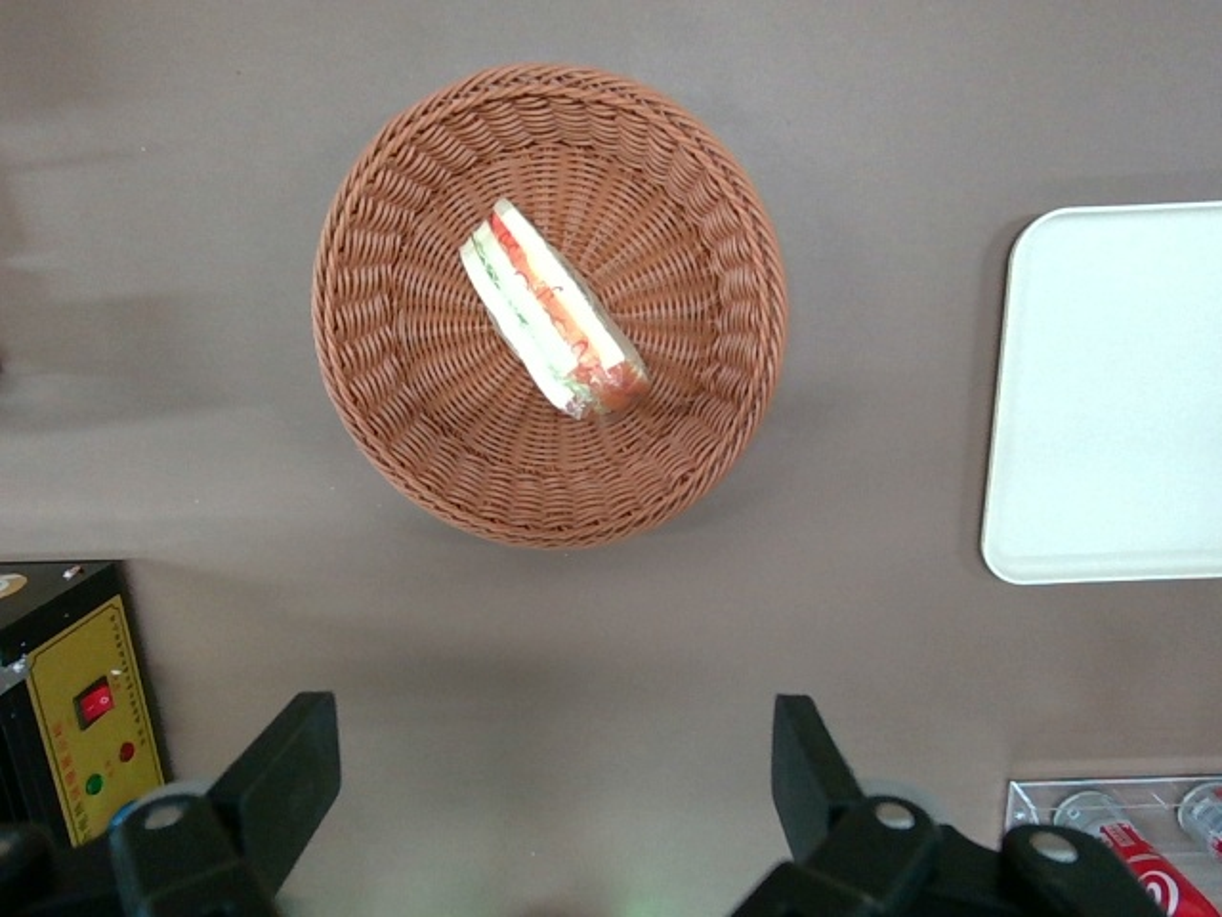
Measured across, the sandwich comes to 0.055 m.
In reality, the basket is 0.289 m wide.
The nearer to the camera, of the basket and the sandwich, is the sandwich.
The camera sees the tray at a depth of 0.514 m.
